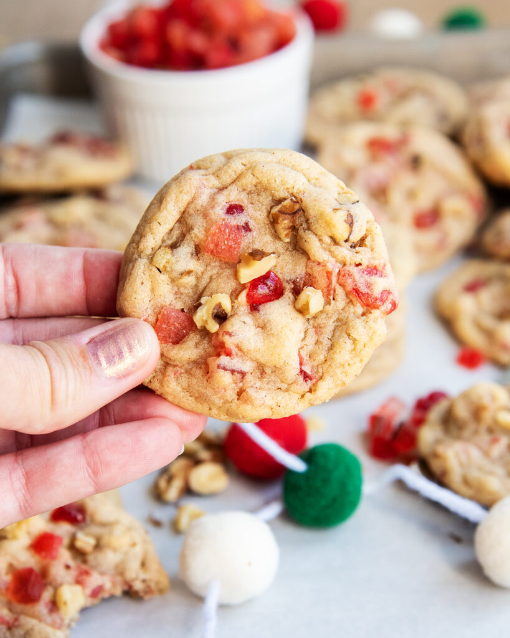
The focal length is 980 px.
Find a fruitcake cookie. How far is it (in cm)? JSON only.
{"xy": [257, 285], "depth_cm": 23.9}
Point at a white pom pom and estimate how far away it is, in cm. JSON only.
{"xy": [229, 556], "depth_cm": 26.3}
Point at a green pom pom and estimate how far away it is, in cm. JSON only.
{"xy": [324, 486], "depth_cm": 28.2}
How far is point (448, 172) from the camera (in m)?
0.393
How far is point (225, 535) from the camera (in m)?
0.265
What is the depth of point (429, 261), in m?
0.390
